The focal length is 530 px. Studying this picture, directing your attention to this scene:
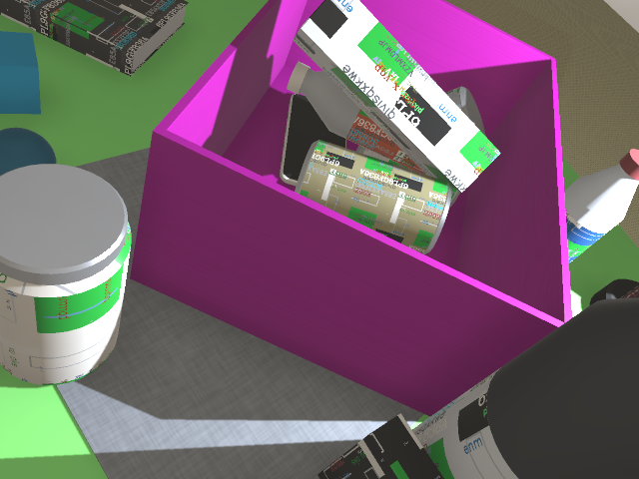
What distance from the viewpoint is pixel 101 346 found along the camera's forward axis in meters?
0.37

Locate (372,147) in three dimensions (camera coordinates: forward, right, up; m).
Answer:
(0.544, 0.055, 0.094)

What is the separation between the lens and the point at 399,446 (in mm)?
338

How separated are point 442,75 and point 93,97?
0.41m

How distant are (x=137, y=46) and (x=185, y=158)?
326mm

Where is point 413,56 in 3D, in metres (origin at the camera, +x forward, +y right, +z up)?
(0.660, 0.117, 0.227)

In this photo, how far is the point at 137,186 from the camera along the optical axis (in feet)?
1.69

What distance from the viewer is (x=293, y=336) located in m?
0.45

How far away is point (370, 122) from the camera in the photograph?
1.711 ft

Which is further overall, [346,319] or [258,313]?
[258,313]

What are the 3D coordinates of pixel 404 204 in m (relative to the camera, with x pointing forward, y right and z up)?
(0.421, 0.068, 0.028)

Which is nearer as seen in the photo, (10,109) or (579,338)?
(579,338)

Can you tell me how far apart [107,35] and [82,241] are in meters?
0.39

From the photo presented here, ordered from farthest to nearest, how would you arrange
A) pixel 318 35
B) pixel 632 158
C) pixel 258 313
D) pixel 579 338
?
pixel 632 158
pixel 258 313
pixel 318 35
pixel 579 338

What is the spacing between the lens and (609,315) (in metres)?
0.26

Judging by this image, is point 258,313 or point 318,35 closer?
point 318,35

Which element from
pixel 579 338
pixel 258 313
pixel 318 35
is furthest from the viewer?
pixel 258 313

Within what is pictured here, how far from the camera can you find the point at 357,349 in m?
0.43

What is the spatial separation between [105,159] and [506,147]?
442 mm

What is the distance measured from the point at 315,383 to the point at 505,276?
19.1cm

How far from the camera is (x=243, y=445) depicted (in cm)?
40.2

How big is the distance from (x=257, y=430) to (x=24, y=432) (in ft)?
0.53

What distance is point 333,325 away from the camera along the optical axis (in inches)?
16.46
